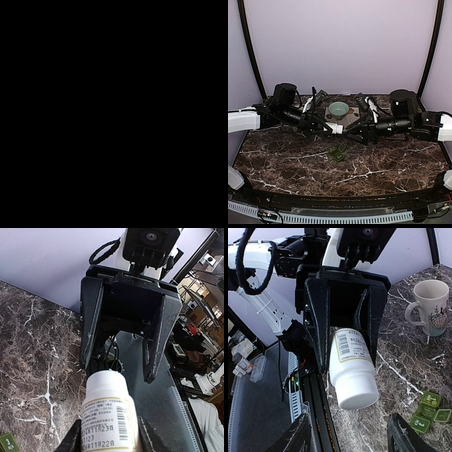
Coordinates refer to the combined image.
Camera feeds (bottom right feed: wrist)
Between the spot at pixel (371, 262) and the floral mug seen at (430, 307), the nearer to the camera turns out to be the spot at pixel (371, 262).
Relative to the camera, the spot at pixel (229, 406) sits at a depth of 0.594 m.
Of the spot at pixel (276, 302) and the spot at pixel (358, 383), the one sitting further away is the spot at pixel (276, 302).
From the viewpoint of this photo, the spot at pixel (439, 257) is 0.635 m away.
Along the camera's viewing axis, the spot at pixel (270, 344) is 0.771 m out.
The distance between the camera and the spot at pixel (290, 269) comes out to 0.233 m.
Between the floral mug seen at (430, 307) and the spot at pixel (358, 383), the distance is 0.325 m.
distance from the spot at pixel (270, 344) to the spot at pixel (276, 302) is roughly 0.232 m
